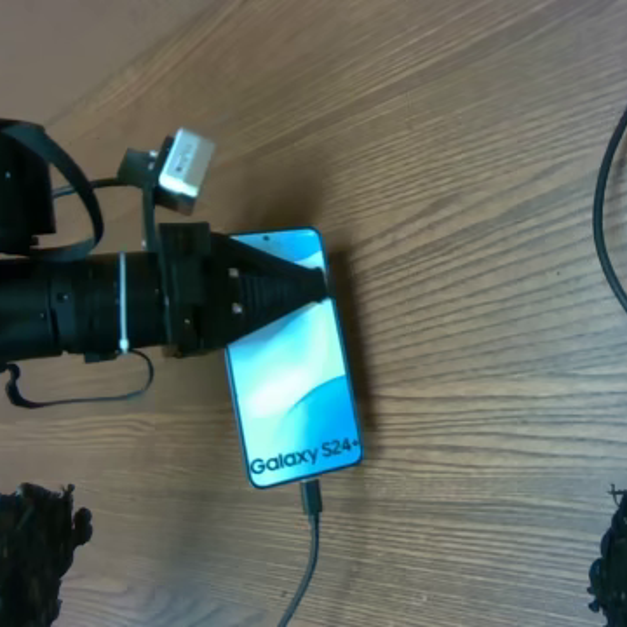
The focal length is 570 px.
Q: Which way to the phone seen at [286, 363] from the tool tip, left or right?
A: left
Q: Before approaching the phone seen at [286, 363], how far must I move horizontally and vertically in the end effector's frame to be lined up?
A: 0.038 meters left, 0.106 meters down
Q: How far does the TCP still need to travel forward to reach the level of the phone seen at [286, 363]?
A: 0.238 meters
